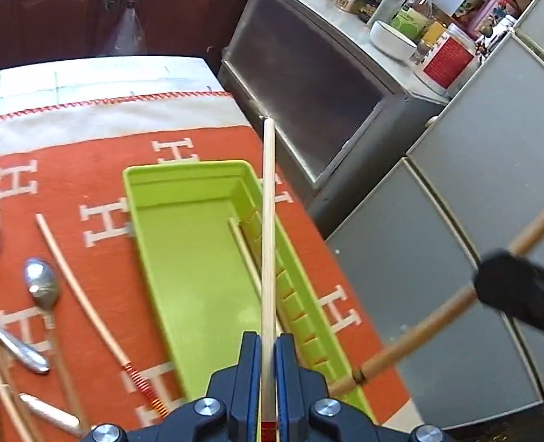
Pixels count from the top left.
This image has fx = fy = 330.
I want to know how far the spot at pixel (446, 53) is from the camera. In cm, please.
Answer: 57
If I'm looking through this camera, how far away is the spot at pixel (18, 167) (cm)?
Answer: 25
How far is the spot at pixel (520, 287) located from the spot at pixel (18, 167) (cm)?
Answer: 38
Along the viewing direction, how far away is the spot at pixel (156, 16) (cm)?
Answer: 79
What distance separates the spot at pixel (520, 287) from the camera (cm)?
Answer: 8
